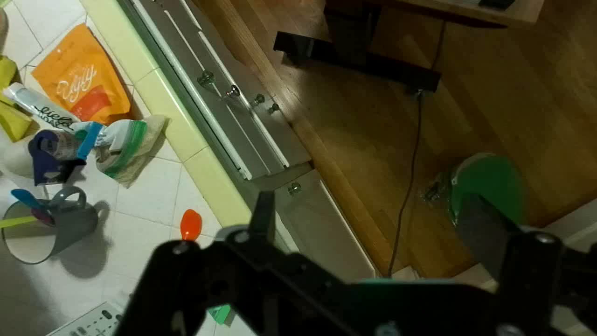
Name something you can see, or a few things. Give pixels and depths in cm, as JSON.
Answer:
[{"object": "white wrapper", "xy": [44, 107], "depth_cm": 49.0}, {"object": "orange packet", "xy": [86, 69], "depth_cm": 57.0}]

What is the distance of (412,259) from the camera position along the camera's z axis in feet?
4.80

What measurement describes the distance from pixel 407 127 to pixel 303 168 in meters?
0.50

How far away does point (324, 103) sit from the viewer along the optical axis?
1466 mm

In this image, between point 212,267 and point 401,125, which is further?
point 401,125

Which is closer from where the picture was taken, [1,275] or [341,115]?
[1,275]

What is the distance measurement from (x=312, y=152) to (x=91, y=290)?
3.317 feet

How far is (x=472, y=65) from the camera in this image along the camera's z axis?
1344 mm

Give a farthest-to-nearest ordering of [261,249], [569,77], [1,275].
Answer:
[569,77] → [1,275] → [261,249]

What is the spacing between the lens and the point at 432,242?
144.4 cm

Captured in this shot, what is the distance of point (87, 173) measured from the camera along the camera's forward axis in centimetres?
60.4

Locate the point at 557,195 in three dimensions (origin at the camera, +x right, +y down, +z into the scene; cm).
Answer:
(101.7, 10.5, 135.4)

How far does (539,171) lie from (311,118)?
93.1 centimetres

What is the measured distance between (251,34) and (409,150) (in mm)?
845

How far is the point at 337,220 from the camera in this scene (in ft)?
4.12

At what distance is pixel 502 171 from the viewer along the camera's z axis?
116.5cm

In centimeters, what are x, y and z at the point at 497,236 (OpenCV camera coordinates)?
(7.4, 2.5, 12.9)

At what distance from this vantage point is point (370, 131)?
1.44m
